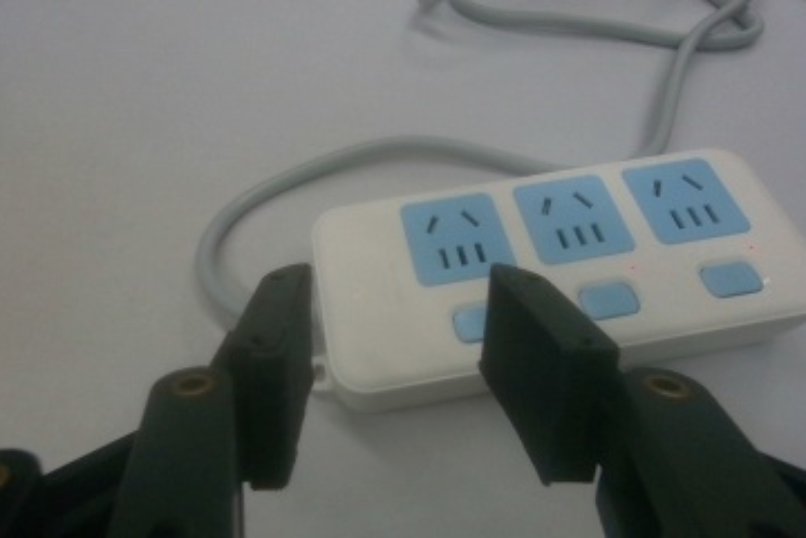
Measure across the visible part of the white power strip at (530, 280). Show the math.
True size ~ 16.2 cm
Opposite edges: (324, 314), (799, 237)
Size in pixels = sqrt((799 - 324)**2 + (314 - 237)**2) = 481 px
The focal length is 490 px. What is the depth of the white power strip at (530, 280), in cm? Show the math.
Distance from the camera = focal length * true size / size in pixels = 490 * 16.2 / 481 = 16.5 cm
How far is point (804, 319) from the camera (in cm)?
15.7
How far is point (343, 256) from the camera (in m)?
0.169
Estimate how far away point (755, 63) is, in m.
0.245
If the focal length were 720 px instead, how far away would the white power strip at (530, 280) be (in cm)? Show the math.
Distance from the camera = focal length * true size / size in pixels = 720 * 16.2 / 481 = 24.2 cm
